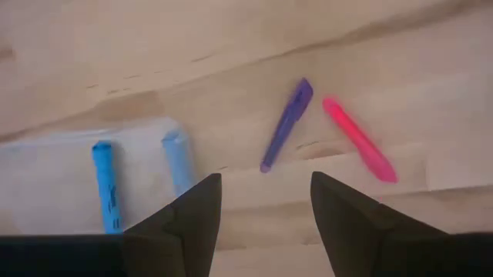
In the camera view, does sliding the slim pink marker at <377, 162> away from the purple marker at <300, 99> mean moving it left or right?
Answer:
Right.
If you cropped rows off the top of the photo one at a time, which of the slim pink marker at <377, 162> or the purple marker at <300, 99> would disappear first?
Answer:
The purple marker.
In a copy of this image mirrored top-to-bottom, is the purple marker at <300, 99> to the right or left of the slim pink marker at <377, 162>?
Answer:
Left.
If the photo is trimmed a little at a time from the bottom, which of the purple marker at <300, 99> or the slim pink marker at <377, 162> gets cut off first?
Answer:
The slim pink marker.
